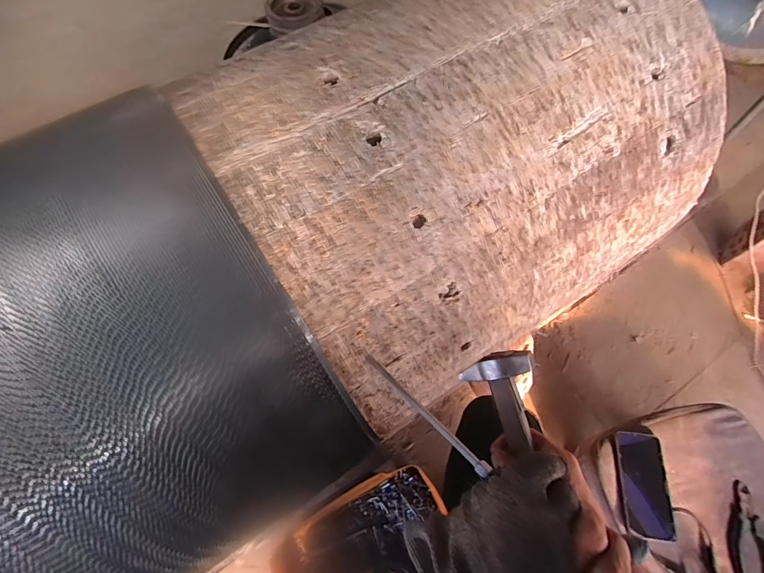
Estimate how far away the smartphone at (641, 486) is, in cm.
66.1
